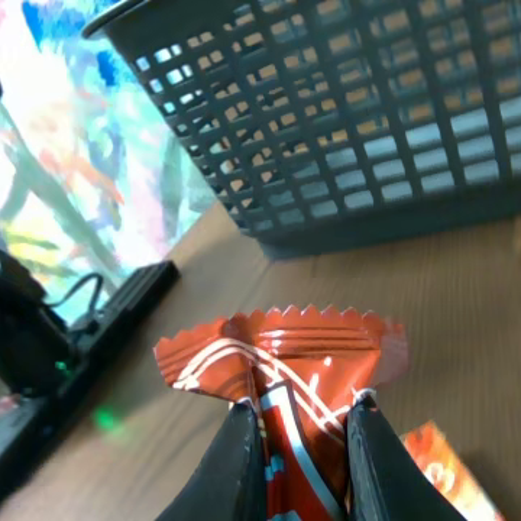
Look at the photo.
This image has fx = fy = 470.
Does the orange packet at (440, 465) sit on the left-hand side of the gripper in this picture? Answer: Nope.
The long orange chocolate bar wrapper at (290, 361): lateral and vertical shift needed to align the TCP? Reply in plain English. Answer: The move is 0.1 cm left and 1.3 cm up.
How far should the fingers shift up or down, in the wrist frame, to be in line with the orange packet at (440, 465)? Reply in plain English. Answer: The orange packet at (440, 465) is 9.8 cm down.
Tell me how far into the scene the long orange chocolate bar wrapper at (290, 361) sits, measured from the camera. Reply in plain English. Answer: I'd say 9.4 cm.
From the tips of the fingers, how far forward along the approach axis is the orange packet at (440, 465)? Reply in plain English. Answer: Approximately 7.9 cm.
